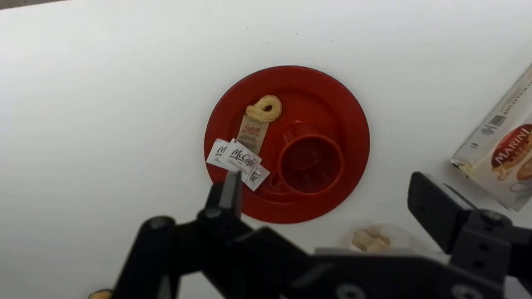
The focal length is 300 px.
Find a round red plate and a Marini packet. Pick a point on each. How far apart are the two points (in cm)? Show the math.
Round red plate: at (353, 125), depth ≈ 46.6 cm
Marini packet: at (513, 166), depth ≈ 43.9 cm
Gap across the image ≈ 23.2 cm
Depth gap = 46.6 - 43.9 = 2.7 cm
Total distance = sqrt(gap across the image^2 + depth gap^2) = sqrt(23.2^2 + 2.7^2) = 23.4 cm
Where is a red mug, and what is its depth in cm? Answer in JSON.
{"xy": [311, 166], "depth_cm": 49.2}
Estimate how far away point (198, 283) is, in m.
0.576
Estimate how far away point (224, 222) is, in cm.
11.1
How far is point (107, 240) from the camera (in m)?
0.548
